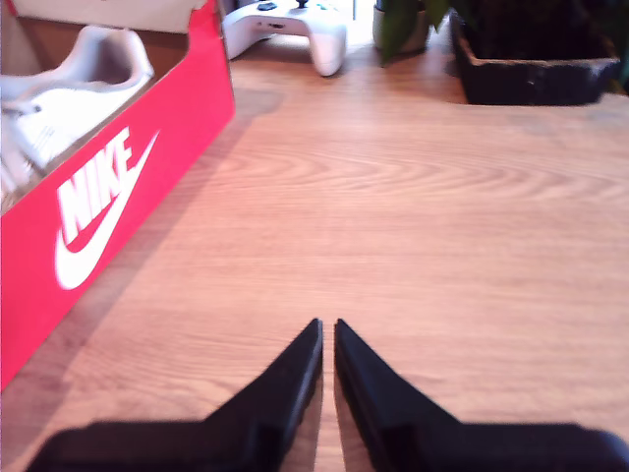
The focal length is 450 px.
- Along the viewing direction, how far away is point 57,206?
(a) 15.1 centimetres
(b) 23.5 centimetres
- b
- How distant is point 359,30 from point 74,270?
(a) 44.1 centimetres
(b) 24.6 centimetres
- a
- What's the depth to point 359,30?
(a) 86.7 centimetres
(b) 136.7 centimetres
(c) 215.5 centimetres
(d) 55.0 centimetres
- d
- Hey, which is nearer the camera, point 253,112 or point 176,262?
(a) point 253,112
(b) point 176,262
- b
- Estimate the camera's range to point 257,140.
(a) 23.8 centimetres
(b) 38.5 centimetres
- b
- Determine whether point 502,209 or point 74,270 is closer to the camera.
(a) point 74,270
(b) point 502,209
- a
